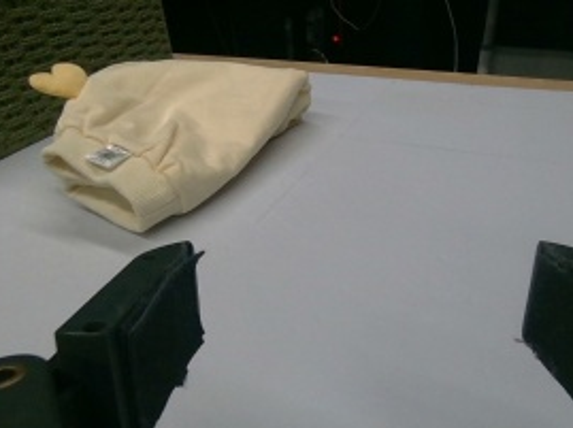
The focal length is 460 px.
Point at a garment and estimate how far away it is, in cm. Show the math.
Pixel: (177, 128)
Edge pixels: (47, 145), (263, 145)
Size in the image = 263 - 47 = 216 px
True size ~ 13.7 cm
Distance from the camera = focal length * true size / size in the image = 460 * 13.7 / 216 = 29.2 cm
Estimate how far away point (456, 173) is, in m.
0.32
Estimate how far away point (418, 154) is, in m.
0.35
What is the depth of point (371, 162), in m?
0.34
